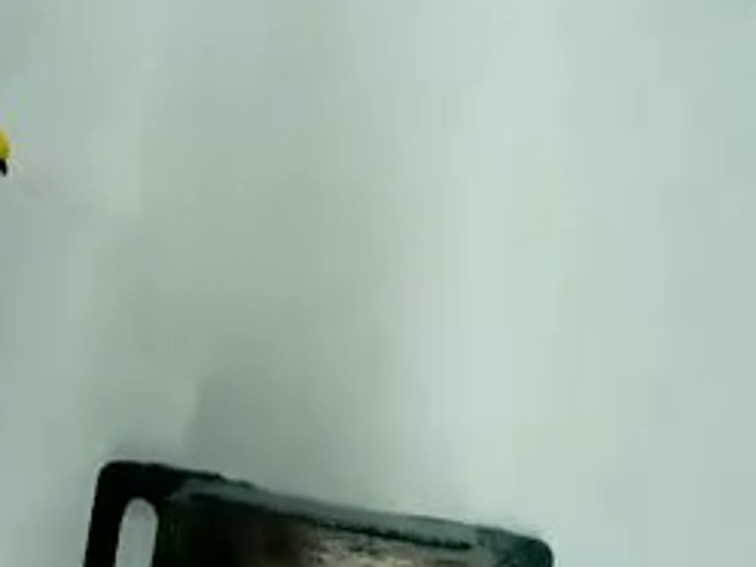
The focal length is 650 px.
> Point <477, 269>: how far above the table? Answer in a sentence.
Its height is 0.0 cm.
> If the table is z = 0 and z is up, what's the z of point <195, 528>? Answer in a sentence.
It's 4.4 cm up.
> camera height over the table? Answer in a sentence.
The camera is at 18.8 cm.
